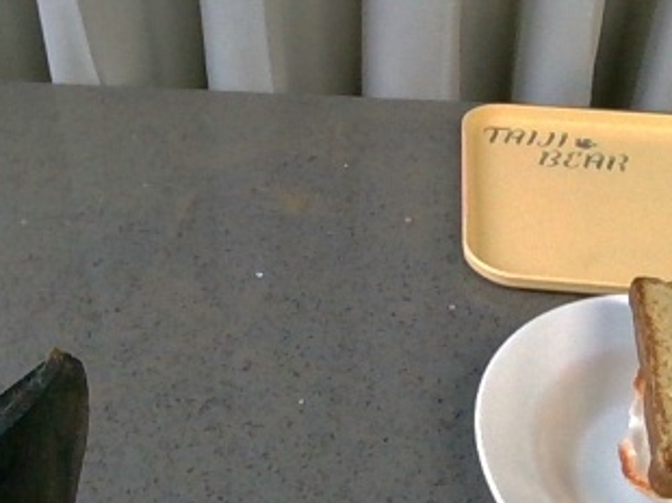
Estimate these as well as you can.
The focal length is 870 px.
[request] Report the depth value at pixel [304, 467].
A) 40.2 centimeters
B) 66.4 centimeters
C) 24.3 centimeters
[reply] A) 40.2 centimeters
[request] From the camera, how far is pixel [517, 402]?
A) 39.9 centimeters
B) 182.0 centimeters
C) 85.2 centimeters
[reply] A) 39.9 centimeters
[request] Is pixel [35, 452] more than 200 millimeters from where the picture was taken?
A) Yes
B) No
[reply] B) No
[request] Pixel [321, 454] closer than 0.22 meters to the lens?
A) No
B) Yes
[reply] A) No
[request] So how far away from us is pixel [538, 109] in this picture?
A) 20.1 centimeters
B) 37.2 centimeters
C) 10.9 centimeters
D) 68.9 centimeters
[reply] D) 68.9 centimeters
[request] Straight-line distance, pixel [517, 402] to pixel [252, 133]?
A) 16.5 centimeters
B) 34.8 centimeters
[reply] B) 34.8 centimeters
